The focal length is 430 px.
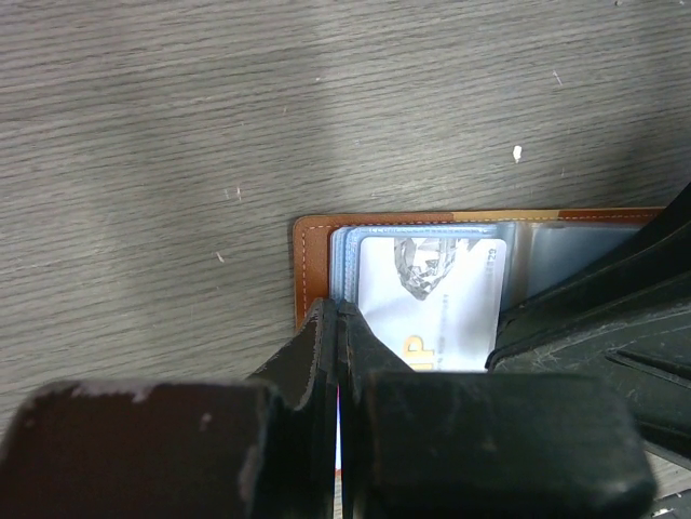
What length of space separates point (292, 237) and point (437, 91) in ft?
0.233

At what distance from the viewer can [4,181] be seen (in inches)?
4.95

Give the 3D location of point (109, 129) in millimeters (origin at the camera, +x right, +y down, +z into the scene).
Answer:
(-72, -40, 128)

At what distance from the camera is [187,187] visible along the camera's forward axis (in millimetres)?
137

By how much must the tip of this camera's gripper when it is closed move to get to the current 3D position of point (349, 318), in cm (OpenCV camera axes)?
(0.4, -0.2, -2.6)

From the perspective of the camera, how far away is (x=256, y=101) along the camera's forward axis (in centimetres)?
13.5

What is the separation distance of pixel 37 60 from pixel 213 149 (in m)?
0.053

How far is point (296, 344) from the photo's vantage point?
0.102 meters

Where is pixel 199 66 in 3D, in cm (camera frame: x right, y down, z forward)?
(-4.5, -6.0, 12.9)

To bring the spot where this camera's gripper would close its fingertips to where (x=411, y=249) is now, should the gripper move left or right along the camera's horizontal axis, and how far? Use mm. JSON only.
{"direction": "right", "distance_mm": 26}

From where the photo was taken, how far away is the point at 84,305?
139 millimetres

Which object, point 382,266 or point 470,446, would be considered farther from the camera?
point 382,266

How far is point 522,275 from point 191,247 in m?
0.121

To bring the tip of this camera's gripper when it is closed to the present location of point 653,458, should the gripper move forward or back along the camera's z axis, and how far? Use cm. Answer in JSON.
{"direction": "forward", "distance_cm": 6.2}

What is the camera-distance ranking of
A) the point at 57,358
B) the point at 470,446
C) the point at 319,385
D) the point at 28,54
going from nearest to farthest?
the point at 470,446 < the point at 319,385 < the point at 28,54 < the point at 57,358

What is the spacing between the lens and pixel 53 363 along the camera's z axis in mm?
141

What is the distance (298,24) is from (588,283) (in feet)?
0.431

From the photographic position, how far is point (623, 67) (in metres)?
0.157

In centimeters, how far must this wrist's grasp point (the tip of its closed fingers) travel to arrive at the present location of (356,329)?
3.6

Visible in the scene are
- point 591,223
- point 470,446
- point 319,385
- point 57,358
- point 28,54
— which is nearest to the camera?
point 470,446

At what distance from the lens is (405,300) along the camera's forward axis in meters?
0.152

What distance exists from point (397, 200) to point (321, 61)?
5.3cm

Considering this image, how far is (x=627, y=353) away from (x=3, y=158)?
0.194m

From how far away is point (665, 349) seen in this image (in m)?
0.122

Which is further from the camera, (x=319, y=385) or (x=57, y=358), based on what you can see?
(x=57, y=358)

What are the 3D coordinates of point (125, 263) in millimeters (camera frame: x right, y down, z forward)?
(-73, 0, 138)

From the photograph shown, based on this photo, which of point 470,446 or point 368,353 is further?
point 368,353
